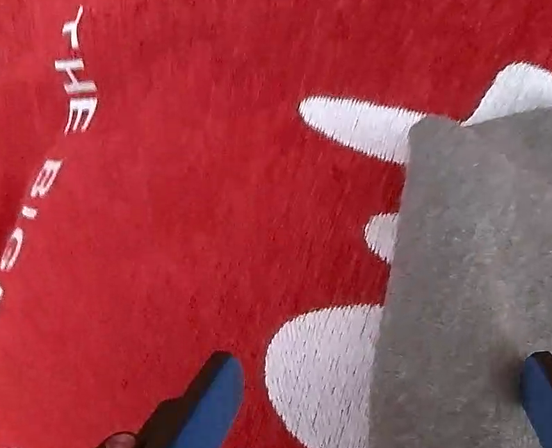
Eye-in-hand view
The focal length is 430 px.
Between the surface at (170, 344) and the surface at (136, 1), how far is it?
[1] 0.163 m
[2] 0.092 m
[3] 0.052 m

[1] 0.163 m

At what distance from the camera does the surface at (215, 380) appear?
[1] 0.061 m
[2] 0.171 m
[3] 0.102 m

[3] 0.102 m

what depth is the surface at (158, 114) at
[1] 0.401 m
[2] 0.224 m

[2] 0.224 m

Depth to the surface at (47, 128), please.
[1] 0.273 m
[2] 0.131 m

[1] 0.273 m

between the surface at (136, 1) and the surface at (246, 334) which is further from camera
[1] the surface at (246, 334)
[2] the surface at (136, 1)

[2] the surface at (136, 1)

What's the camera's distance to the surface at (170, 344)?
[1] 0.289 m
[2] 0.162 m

[2] 0.162 m

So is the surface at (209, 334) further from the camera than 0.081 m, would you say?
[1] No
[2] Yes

[2] Yes

